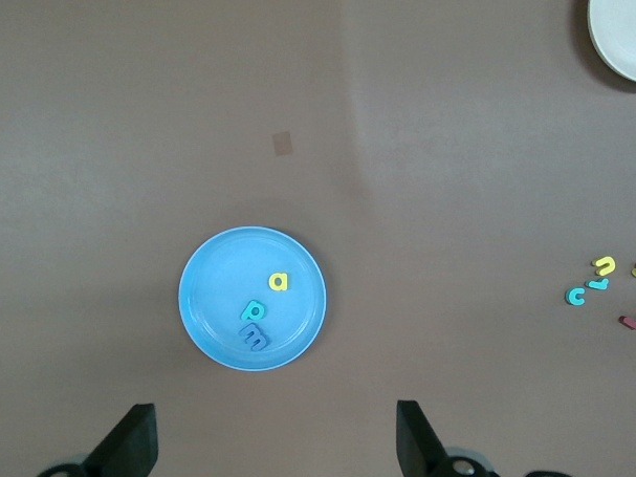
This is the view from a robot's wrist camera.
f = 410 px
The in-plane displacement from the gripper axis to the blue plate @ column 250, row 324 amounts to 0.06 meters to the left and 0.07 meters down.
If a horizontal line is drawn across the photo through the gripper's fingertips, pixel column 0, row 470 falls below it.
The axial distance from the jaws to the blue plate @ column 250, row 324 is 0.40 meters.
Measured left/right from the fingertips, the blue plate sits 0.06 meters to the left.
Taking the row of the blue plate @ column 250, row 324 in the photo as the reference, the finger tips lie below it.
